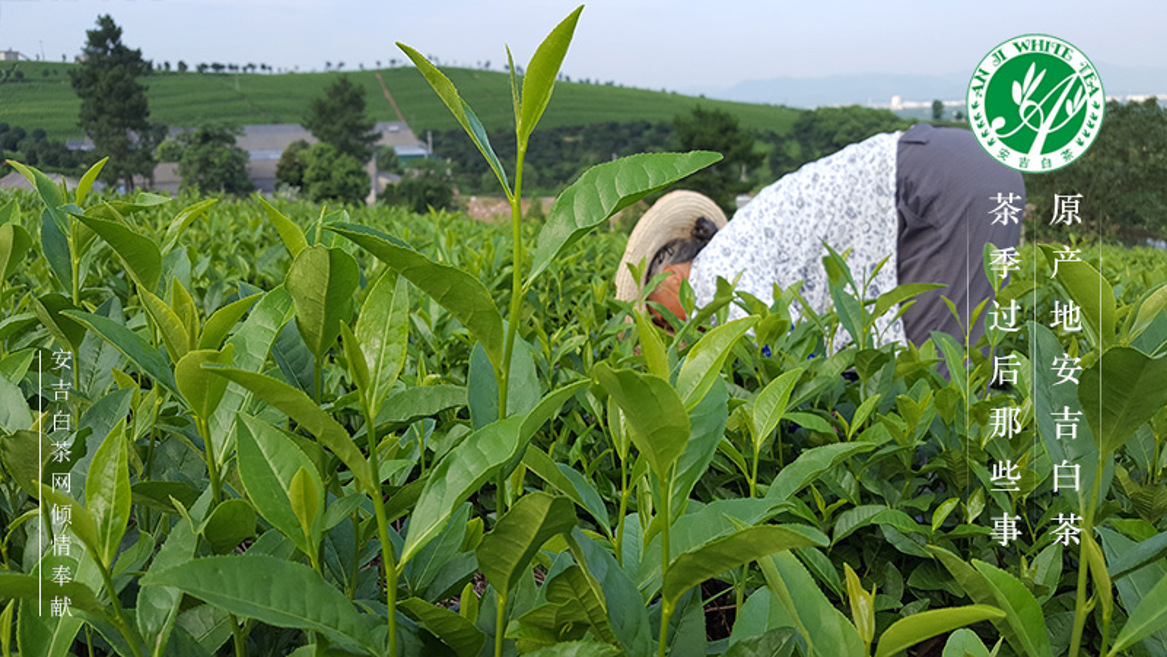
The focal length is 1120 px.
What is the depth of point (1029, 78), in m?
1.224
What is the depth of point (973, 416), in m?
1.105
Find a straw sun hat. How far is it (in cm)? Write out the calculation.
Pixel: (663, 234)
Edges: (616, 297), (702, 194)
Apparent size = √((702 − 616)² + (297 − 194)²) = 134 px
True size ≈ 30.0 cm
Depth = focal length × true size ÷ apparent size = 1120 × 30.0 ÷ 134 = 250.7 cm
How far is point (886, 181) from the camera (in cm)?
218.5
